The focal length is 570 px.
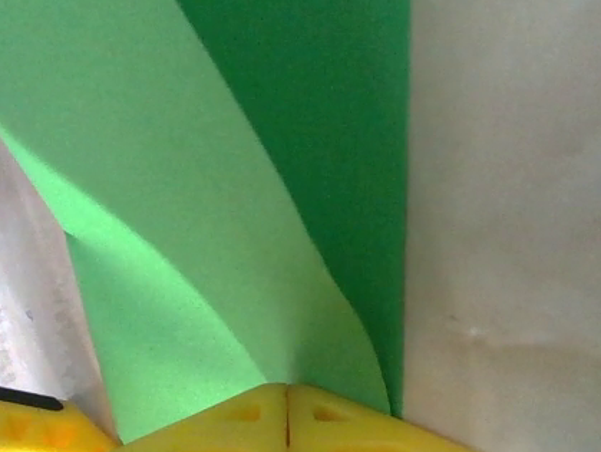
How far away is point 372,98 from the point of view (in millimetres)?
65

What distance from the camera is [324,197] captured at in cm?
7.5

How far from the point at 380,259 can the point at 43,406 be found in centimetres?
14.7

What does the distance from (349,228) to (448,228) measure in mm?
14

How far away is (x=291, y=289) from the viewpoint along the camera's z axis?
0.281 ft

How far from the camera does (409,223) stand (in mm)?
68

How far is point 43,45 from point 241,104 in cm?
4.6

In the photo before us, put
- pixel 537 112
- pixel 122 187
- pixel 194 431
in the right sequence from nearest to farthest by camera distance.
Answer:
1. pixel 537 112
2. pixel 194 431
3. pixel 122 187

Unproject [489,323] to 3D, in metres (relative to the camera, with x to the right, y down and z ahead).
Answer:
(0.021, 0.011, 0.064)

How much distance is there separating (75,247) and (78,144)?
0.03 meters

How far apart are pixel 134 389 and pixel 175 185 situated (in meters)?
0.07

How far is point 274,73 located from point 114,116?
0.04 m

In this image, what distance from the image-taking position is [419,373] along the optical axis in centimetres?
7.4

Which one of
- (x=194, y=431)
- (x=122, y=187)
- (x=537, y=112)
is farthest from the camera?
(x=122, y=187)

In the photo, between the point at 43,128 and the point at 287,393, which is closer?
the point at 287,393

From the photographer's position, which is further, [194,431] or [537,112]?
[194,431]

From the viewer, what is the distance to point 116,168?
103 millimetres

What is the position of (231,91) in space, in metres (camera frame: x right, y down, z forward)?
(-0.010, -0.019, 0.080)

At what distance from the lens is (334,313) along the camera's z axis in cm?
8.1

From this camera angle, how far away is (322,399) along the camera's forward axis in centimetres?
8.5

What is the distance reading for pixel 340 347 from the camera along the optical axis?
82mm

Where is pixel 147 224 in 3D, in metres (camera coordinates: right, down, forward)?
(-0.029, 0.000, 0.104)
